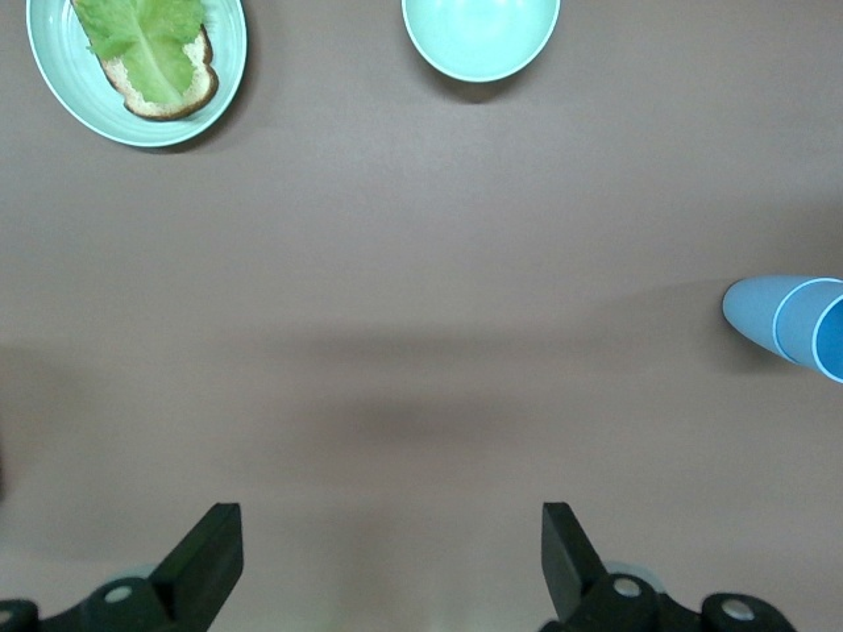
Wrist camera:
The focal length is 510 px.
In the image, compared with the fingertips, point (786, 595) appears lower.
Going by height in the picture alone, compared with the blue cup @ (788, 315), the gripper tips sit lower.
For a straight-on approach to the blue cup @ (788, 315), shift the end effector 314 millimetres to the right and 44 millimetres up.
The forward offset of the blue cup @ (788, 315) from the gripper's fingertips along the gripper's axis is 266 millimetres.
